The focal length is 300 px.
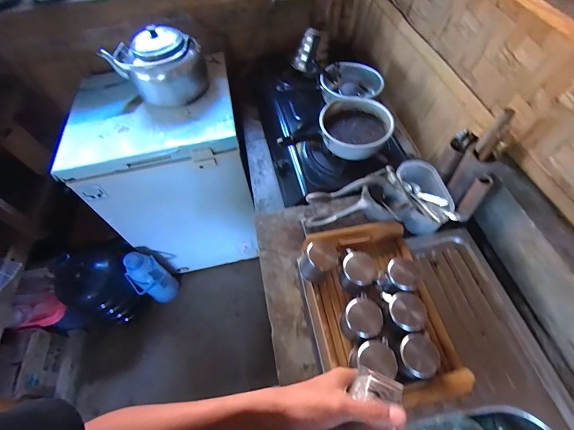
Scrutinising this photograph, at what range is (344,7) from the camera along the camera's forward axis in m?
1.271

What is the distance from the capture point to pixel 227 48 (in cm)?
130.8

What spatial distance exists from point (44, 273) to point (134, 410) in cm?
135.0

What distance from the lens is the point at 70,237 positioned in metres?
1.391

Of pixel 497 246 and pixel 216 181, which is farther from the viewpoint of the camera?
pixel 216 181

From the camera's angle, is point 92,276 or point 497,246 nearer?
point 497,246

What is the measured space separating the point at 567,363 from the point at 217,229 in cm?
122.5

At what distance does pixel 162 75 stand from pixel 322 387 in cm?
99.6

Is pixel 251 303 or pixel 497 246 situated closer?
pixel 497 246

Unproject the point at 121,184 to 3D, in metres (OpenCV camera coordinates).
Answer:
(-0.571, -0.106, 1.051)

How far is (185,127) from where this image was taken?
107.4 cm

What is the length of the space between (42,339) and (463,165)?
1.678 metres

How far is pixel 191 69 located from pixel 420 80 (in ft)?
2.391

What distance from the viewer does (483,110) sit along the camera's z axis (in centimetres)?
72.8

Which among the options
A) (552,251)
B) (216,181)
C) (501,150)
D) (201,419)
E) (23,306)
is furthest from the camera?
(23,306)

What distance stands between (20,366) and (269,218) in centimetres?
123.8

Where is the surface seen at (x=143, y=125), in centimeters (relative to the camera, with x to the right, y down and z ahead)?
(-48.0, -30.0, 101.8)

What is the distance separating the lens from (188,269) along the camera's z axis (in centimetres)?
159.6

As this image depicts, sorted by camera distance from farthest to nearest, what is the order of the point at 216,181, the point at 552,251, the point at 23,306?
the point at 23,306, the point at 216,181, the point at 552,251

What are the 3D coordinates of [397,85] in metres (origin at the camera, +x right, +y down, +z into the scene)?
(0.381, -0.445, 1.048)

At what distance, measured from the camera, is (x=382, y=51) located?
1.124 m

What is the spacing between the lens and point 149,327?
1.474 m

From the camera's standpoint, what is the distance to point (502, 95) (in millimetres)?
686
